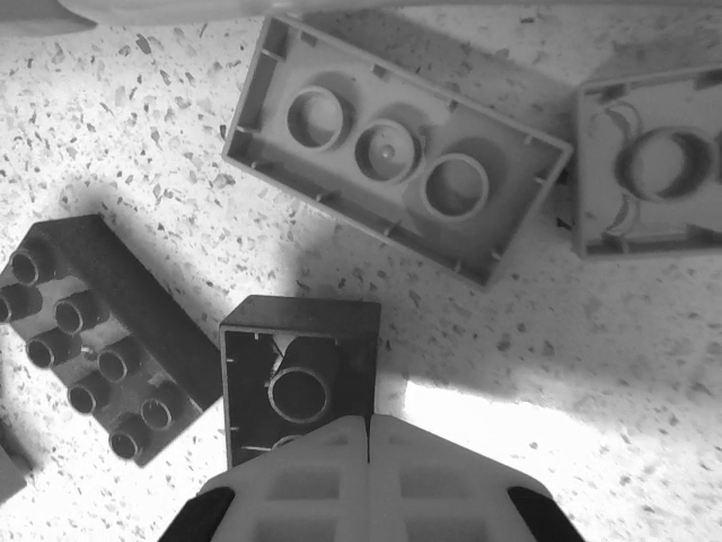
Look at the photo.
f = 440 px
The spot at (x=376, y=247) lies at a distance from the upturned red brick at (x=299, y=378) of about 0.035 m.
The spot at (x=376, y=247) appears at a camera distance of 0.106 m.
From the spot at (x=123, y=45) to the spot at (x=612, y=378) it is 0.143 m.
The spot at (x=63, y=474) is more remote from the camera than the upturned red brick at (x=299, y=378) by 0.059 m.
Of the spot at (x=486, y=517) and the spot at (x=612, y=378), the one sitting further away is the spot at (x=612, y=378).
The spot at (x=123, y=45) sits 0.110 m from the camera.
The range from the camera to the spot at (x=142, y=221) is 0.122 m.
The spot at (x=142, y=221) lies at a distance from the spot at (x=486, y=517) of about 0.111 m.
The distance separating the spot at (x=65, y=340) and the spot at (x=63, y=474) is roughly 0.073 m.
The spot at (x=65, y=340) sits 0.117 m from the camera.
